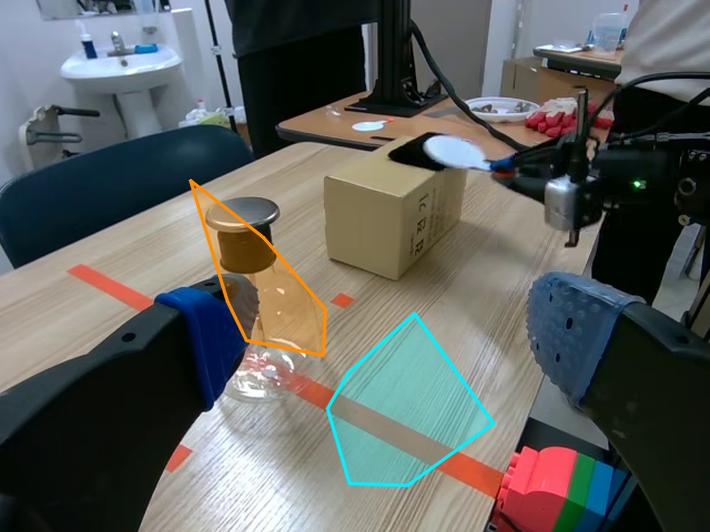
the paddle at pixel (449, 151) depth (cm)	50.3
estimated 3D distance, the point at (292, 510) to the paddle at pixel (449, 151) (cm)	39.9
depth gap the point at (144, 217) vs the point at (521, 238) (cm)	8.7
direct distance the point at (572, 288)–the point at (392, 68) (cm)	112.2
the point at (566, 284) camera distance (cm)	10.3
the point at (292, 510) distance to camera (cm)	28.0
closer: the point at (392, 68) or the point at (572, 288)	point at (572, 288)
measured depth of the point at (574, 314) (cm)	10.0
